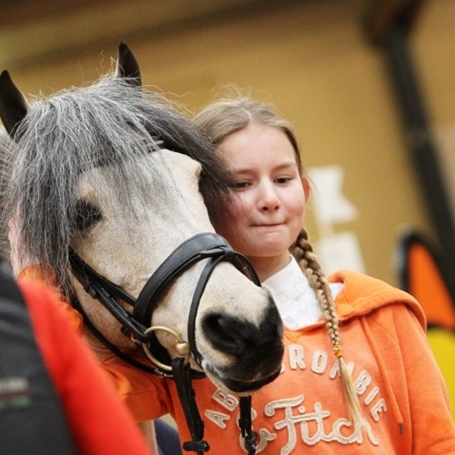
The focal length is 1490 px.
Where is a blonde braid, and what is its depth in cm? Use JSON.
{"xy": [329, 317], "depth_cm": 230.1}
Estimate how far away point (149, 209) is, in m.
2.241
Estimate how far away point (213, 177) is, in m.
2.365
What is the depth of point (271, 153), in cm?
242.9
